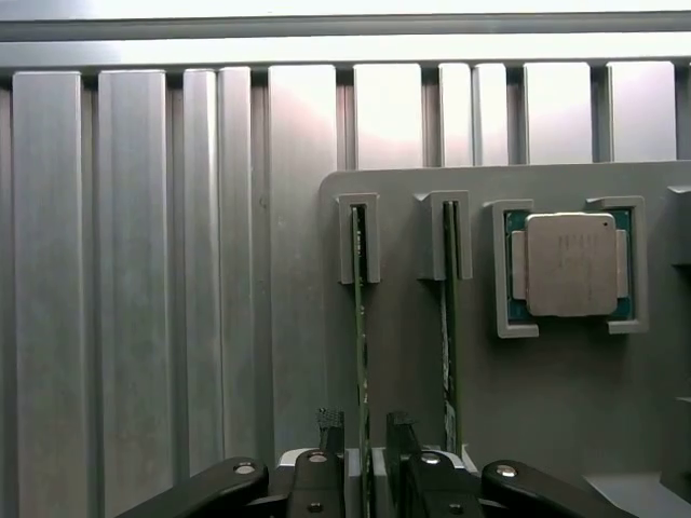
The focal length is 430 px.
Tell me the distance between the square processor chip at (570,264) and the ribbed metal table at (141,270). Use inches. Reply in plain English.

The square processor chip at (570,264) and the ribbed metal table at (141,270) sit about 7.4in from each other.

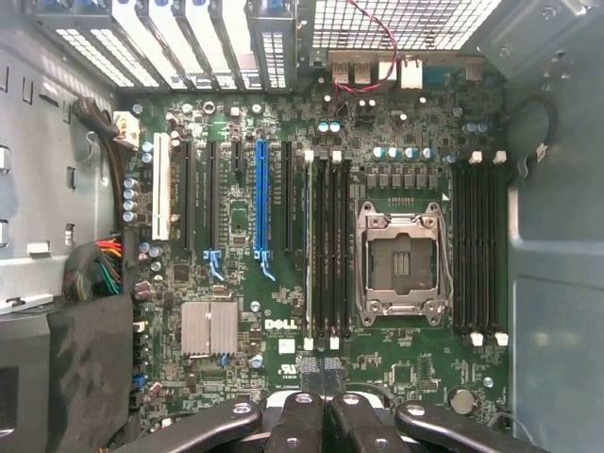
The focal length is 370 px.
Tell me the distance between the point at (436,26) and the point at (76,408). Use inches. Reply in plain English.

The point at (436,26) and the point at (76,408) sit about 13.0in from each other.

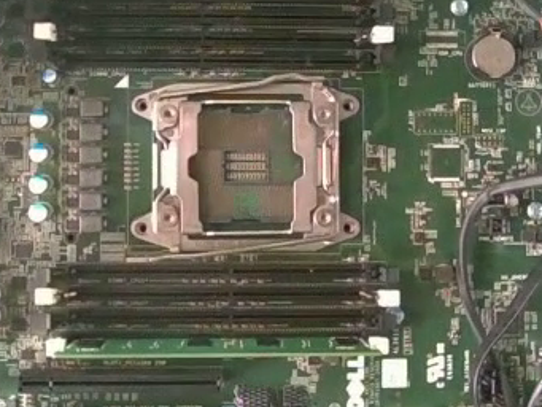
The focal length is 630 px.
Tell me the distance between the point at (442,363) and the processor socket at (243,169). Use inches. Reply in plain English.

The point at (442,363) and the processor socket at (243,169) sit about 5.0in from each other.

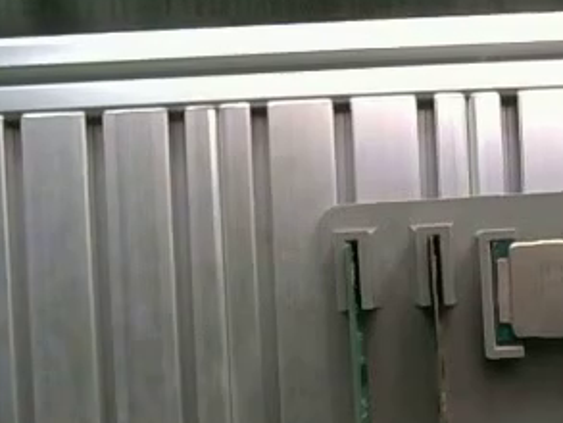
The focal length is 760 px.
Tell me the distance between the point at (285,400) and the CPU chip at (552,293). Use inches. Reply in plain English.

The point at (285,400) and the CPU chip at (552,293) sit about 5.3in from each other.

